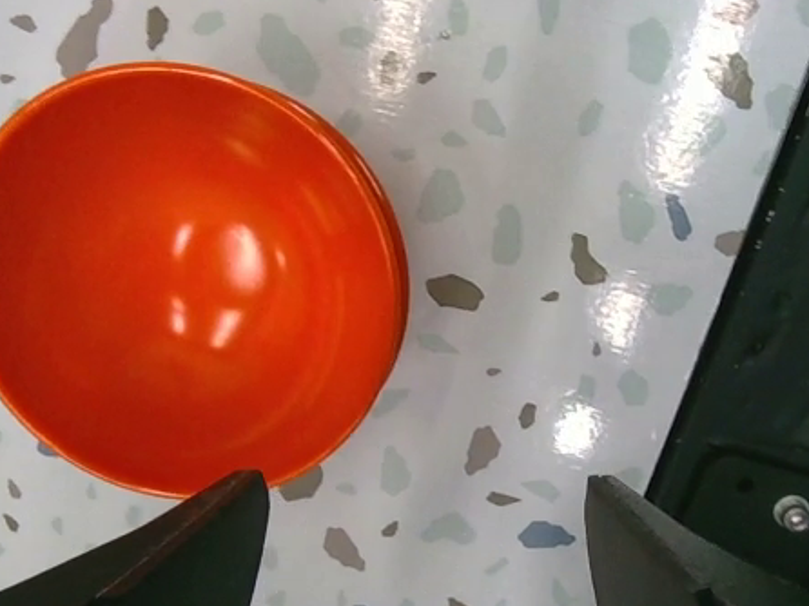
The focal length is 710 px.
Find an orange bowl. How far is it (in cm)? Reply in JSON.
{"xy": [180, 262], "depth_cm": 21.8}
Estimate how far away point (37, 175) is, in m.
0.180
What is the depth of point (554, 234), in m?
0.245
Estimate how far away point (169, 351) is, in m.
0.216
